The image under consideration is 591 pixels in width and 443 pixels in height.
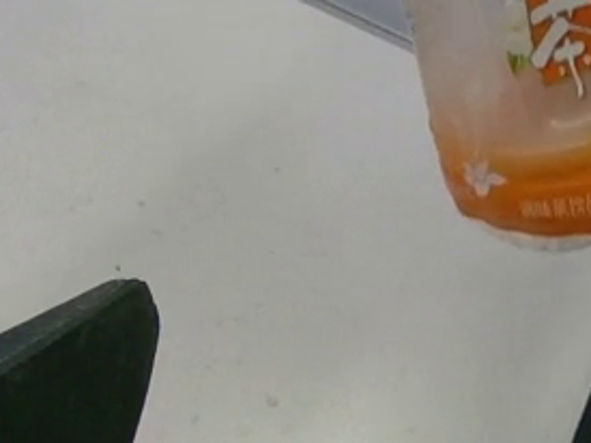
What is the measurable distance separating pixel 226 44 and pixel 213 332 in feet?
1.041

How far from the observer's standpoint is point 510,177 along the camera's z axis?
0.778ft

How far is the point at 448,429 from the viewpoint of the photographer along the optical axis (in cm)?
58.1

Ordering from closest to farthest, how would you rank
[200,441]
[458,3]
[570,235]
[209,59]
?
[458,3] → [570,235] → [200,441] → [209,59]

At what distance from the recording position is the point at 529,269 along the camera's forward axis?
695 millimetres

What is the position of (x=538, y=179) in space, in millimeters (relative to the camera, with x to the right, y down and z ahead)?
(63, -11, 234)

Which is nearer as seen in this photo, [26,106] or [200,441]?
[200,441]

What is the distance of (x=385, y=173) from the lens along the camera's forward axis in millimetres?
746

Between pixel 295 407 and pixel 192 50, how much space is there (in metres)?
0.365

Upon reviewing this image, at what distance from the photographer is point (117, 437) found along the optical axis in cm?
14.2

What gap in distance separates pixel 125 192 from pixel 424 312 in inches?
8.97

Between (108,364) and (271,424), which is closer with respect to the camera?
(108,364)

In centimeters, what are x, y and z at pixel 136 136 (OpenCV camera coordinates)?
(-11.6, -6.5, 73.2)

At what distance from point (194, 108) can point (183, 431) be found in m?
0.295

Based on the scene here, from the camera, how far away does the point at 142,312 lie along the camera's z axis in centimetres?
15.3

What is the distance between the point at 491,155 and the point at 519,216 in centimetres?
1.8

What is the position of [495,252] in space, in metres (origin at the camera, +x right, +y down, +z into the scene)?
(0.154, 0.024, 0.701)

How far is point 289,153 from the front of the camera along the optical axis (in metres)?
0.745

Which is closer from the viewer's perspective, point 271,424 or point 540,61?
point 540,61

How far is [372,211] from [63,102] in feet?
0.818

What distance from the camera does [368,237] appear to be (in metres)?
0.691

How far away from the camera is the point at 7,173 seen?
0.684 m

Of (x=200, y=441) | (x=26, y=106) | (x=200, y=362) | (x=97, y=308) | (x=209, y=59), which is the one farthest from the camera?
(x=209, y=59)
